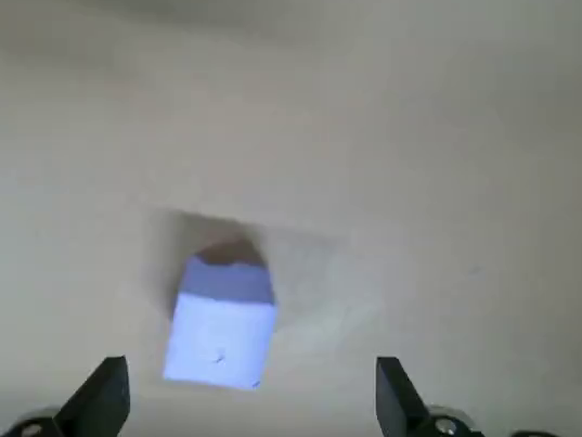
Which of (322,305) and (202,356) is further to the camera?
(322,305)

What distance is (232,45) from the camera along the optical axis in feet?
0.86

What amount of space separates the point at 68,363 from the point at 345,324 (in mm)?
210

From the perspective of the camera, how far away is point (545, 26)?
29.0 cm

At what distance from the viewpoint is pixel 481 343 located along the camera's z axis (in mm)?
357

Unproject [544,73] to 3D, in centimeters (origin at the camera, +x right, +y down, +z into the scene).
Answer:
(18.0, -10.3, 30.0)

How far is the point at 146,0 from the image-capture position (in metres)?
0.25

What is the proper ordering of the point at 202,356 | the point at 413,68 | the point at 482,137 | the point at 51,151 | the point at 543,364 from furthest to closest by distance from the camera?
the point at 543,364 > the point at 482,137 > the point at 413,68 > the point at 51,151 > the point at 202,356

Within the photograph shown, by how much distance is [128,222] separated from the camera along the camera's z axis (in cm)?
28.4

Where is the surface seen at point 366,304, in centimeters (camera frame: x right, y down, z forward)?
(5.9, 6.7, 33.0)

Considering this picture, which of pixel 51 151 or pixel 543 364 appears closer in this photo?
pixel 51 151

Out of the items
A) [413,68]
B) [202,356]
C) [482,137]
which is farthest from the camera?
[482,137]

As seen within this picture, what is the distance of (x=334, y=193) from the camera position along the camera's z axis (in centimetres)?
30.1

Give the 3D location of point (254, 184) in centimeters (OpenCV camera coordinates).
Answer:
(-2.6, -2.3, 29.1)

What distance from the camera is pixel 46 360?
0.30m

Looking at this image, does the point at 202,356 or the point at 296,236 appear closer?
the point at 202,356

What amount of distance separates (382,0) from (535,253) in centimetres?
22.9

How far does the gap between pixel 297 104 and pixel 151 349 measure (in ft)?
0.69

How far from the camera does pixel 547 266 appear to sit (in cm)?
34.5

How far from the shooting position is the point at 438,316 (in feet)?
1.12

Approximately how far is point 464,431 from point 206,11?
10.04 inches

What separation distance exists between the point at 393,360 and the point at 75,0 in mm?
262

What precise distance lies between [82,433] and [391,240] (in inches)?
9.89
